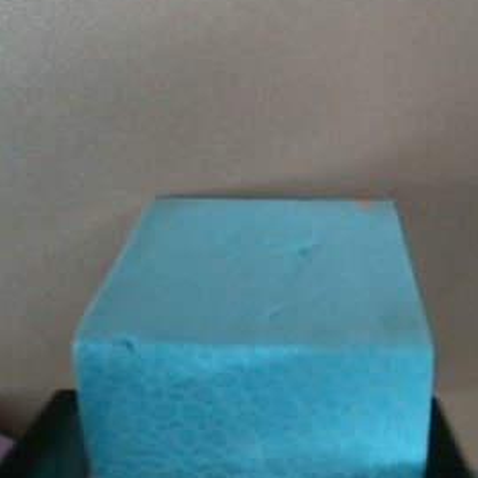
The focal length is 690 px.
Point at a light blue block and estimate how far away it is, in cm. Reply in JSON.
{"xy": [254, 355], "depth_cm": 11.2}
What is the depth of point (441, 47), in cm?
15.0
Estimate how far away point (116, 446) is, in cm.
11.9
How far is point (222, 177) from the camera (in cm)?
16.4
